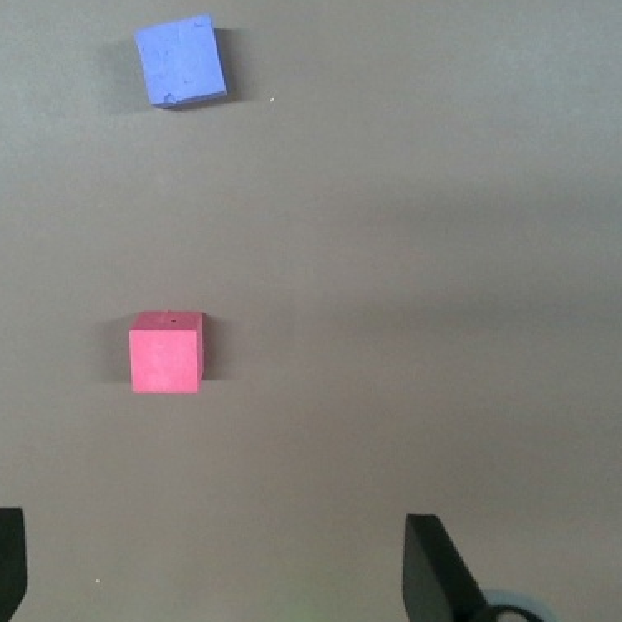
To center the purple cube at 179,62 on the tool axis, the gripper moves 50 millimeters to the left and 225 millimeters up.
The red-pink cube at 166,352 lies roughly 412 millimeters from the fingertips.
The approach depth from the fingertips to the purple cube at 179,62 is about 365 millimeters.
